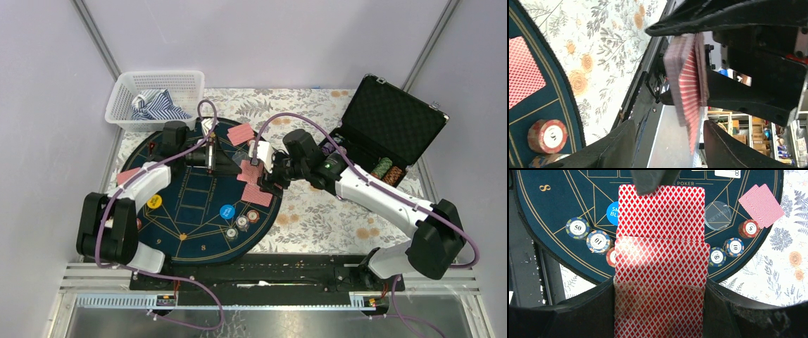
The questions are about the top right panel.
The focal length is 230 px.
Query: does the brown chip @ column 547, row 135 fall within 8.5 cm of gripper tips
Reply YES or NO.
Result: NO
